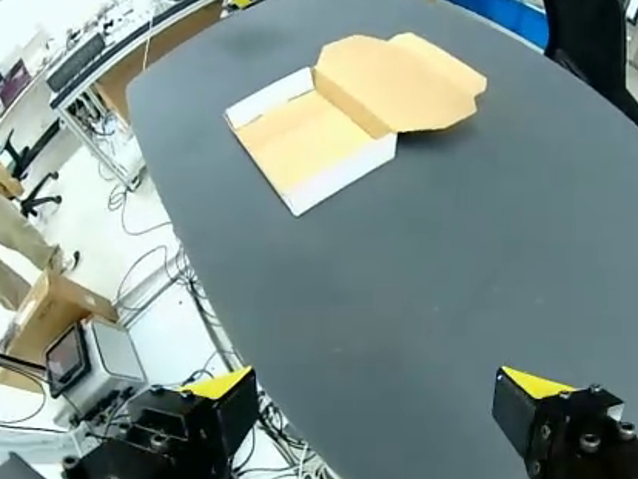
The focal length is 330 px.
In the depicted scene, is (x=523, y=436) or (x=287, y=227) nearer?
(x=523, y=436)

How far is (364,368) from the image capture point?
0.275 metres

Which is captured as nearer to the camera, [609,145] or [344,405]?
[344,405]

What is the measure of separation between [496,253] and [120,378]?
1.133m

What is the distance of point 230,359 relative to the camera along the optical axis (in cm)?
99.1

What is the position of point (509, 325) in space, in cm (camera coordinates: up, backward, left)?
(-8.1, -26.1, -17.8)

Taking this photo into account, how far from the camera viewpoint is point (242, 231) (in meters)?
0.369

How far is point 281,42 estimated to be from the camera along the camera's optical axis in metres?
0.572

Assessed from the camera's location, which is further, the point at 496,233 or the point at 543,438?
the point at 496,233

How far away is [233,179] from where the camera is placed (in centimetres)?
41.1

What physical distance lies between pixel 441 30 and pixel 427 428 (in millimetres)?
666

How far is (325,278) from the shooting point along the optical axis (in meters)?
0.322

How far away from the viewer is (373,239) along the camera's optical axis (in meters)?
0.331

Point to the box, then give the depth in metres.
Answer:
(316, 140), 0.410 metres

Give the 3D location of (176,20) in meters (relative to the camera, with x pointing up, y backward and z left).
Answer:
(0.982, -1.121, 0.696)

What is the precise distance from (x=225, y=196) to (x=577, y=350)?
0.439 metres

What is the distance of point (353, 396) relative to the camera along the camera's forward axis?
0.869 feet

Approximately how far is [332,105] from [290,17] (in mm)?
396
